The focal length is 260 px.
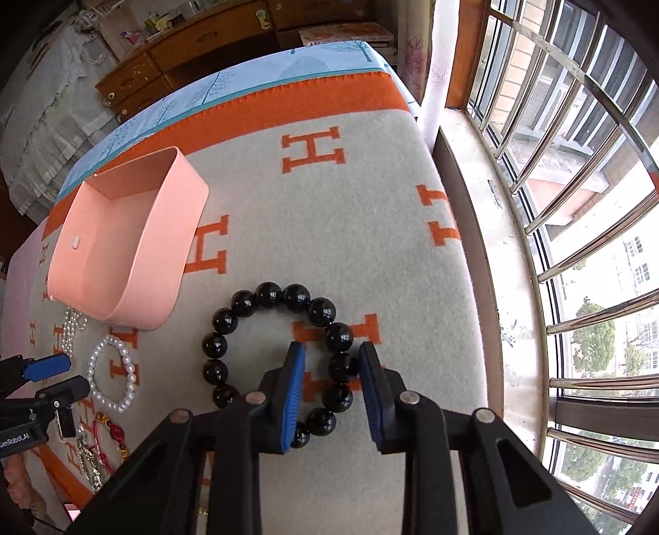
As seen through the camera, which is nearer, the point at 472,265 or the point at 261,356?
the point at 261,356

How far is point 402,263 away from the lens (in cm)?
13.9

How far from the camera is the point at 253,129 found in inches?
7.83

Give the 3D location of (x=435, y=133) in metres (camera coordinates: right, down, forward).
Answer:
(0.299, -0.387, 0.612)

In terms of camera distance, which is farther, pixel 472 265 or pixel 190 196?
pixel 472 265

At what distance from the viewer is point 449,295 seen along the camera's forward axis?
0.129 metres

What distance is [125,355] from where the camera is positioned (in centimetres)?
14.2

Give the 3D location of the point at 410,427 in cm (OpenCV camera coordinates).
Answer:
(2.5, 4.9, 6.4)

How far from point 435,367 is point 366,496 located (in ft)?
0.275

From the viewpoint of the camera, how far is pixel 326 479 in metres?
0.104

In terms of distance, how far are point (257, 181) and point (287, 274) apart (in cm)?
7.8

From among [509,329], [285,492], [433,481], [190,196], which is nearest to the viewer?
[433,481]

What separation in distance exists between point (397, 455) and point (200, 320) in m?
0.142

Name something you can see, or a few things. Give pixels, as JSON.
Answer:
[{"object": "black bracelet", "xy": [284, 358]}]

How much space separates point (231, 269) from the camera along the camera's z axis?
154mm

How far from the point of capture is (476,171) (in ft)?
1.857

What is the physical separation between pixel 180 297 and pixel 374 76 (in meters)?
0.270

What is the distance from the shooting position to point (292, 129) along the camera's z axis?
190mm
